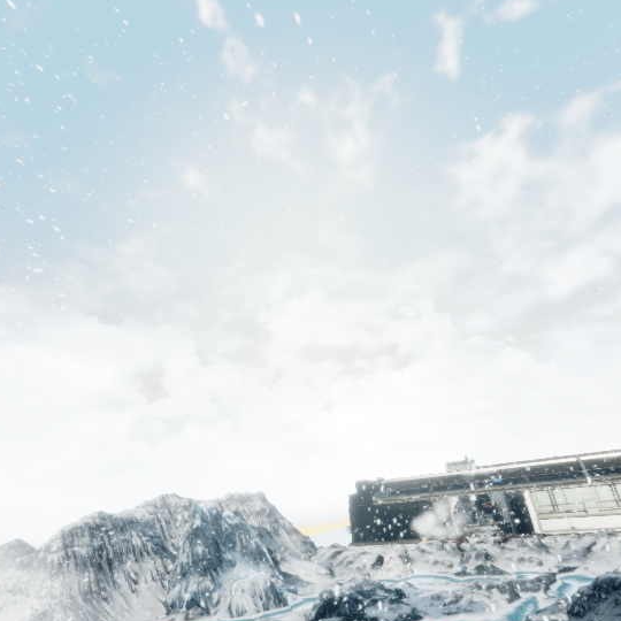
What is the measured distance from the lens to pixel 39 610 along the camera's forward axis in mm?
15670

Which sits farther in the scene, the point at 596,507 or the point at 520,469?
the point at 520,469

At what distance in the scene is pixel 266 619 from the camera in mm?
15675

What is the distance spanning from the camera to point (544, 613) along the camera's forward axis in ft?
40.8

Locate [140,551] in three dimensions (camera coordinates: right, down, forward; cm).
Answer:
(-1003, 1457, 2147)

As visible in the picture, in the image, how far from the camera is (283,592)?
18523 mm

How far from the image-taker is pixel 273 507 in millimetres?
29918

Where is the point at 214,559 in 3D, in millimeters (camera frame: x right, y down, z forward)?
(-5654, 15028, 21311)

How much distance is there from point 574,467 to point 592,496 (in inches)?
117

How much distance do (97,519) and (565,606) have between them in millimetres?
23336

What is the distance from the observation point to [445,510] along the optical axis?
2716 cm

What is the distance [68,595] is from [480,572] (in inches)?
831

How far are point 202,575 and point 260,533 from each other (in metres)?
7.57

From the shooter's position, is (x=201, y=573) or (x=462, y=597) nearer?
(x=462, y=597)

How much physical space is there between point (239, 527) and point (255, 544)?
6.04ft

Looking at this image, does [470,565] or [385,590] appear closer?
[385,590]

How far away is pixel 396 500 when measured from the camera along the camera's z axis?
29.7 m

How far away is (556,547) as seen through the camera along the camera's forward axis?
2172 cm

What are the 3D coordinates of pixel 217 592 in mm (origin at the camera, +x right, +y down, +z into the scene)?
(-4881, 15225, 19000)

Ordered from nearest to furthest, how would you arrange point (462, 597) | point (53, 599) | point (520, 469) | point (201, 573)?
point (462, 597)
point (53, 599)
point (201, 573)
point (520, 469)

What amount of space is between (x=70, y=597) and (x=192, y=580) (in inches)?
225

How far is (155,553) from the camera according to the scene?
71.8ft

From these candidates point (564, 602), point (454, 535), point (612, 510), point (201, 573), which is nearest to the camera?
point (564, 602)
